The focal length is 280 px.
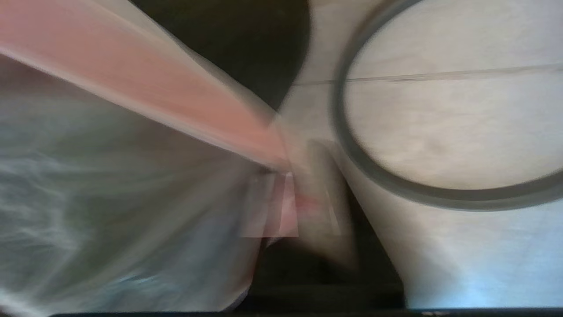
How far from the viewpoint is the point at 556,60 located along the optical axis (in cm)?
20.9

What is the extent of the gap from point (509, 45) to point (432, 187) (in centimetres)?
17.7

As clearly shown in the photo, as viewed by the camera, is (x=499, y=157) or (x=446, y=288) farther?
(x=446, y=288)

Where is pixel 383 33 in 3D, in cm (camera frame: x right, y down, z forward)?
(8.7, -10.8, 24.1)

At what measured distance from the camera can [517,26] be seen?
203 mm

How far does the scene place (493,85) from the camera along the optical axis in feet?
0.779

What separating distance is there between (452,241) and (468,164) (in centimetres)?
15.4

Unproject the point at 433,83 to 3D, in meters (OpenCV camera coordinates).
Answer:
(0.138, -0.068, 0.255)

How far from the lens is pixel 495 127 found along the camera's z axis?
10.30 inches

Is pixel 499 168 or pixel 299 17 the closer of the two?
pixel 299 17

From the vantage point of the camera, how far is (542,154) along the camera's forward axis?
263mm

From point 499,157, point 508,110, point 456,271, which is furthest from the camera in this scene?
point 456,271

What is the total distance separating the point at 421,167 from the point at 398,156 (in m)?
0.029

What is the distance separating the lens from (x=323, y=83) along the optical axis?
29.8 cm

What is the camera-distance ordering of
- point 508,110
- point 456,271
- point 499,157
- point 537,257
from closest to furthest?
point 508,110 < point 499,157 < point 537,257 < point 456,271

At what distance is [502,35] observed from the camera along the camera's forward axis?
0.211 m

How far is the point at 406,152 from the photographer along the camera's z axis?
0.321 metres

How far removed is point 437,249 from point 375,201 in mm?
130

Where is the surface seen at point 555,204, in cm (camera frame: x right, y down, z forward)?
(29.1, 4.9, 29.5)

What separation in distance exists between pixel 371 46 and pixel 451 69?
7.1cm

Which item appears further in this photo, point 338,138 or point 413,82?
point 338,138

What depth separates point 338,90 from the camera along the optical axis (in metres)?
0.296

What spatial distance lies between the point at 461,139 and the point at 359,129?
0.103 metres
